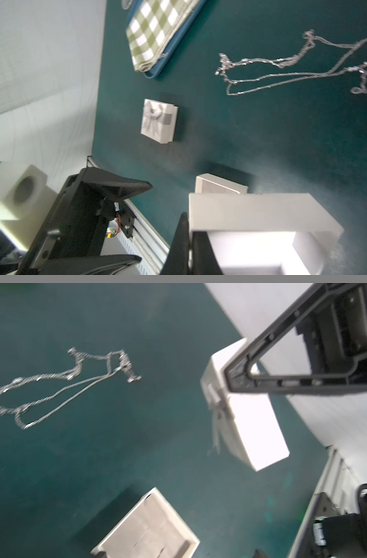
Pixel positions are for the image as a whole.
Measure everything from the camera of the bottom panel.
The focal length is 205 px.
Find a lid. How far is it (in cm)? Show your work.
Location: (254, 432)
Edges: (213, 354), (257, 471)
Size in the image = sqrt((257 - 213)^2 + (471 - 354)^2) = 125 px
Real size ≈ 7.7 cm
Distance from the camera = focal length * real size / size in the image = 205 * 7.7 / 125 = 12.6 cm
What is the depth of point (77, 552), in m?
0.181
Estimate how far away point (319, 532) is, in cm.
34.6
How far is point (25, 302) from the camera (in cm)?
25.7
